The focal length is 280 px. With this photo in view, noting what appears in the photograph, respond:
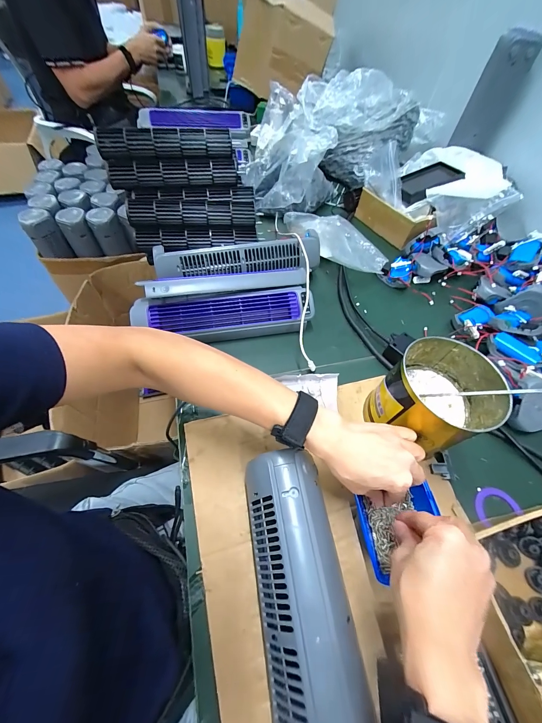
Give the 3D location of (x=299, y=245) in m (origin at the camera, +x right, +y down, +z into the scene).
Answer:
(0.053, -0.218, 0.520)

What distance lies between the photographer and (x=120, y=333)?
259mm

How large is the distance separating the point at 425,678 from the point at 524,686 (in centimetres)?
16.3

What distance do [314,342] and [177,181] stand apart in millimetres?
368

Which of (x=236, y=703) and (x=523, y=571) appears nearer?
(x=236, y=703)

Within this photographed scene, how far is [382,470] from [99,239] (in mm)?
912

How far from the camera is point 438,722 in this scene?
16.0 centimetres

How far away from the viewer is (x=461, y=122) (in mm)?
660

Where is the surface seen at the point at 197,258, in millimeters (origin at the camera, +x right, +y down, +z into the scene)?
(-128, -181, 486)

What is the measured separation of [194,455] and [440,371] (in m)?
0.356

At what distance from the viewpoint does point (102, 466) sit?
65.9 centimetres

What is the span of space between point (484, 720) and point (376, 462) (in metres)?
0.160

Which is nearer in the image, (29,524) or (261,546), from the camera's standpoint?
(29,524)

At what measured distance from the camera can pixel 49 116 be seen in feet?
3.199

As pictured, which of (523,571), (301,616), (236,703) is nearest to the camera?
(301,616)

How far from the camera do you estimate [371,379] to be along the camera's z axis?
448 mm

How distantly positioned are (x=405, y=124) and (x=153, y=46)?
74.9 centimetres

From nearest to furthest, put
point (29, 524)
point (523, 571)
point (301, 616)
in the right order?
point (29, 524)
point (301, 616)
point (523, 571)

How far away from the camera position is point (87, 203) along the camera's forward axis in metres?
0.796

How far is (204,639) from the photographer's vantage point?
27.8cm

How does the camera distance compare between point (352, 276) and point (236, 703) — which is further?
point (352, 276)

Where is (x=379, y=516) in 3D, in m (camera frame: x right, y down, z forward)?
(0.130, 0.185, 0.332)

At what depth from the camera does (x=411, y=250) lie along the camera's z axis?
59.1 cm
